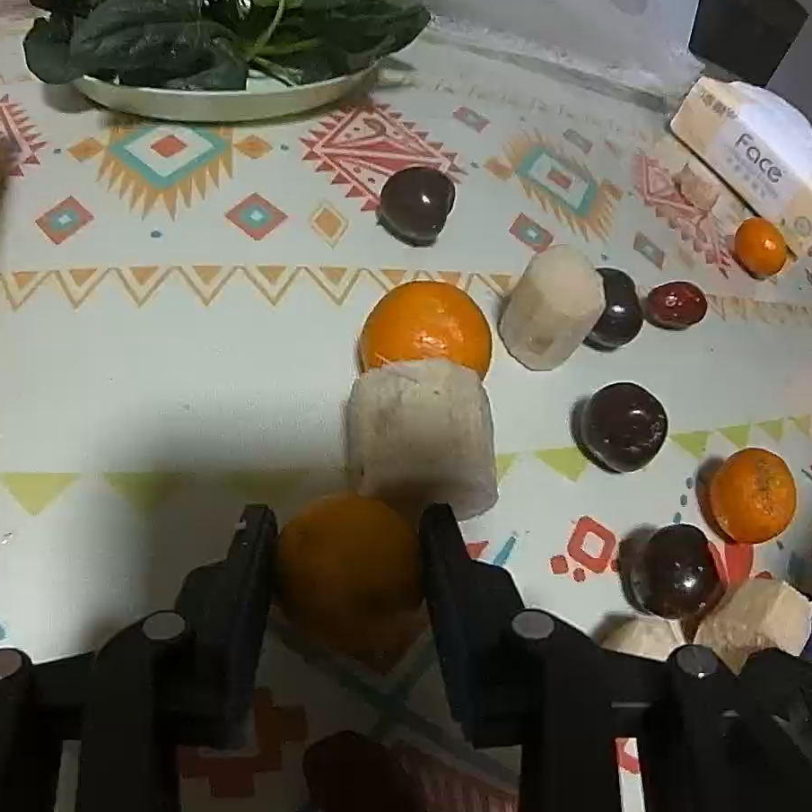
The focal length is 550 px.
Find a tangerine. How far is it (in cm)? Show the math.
Pixel: (421, 321)
Edge pixels: (364, 323), (490, 331)
Size in the image = √((490 − 364)² + (331 − 323)²) = 126 px
Real size ≈ 3.4 cm
Distance = focal length × real size ÷ size in the image = 550 × 3.4 ÷ 126 = 14.8 cm
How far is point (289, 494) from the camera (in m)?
0.140
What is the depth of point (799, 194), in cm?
26.0
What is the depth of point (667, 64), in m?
0.316
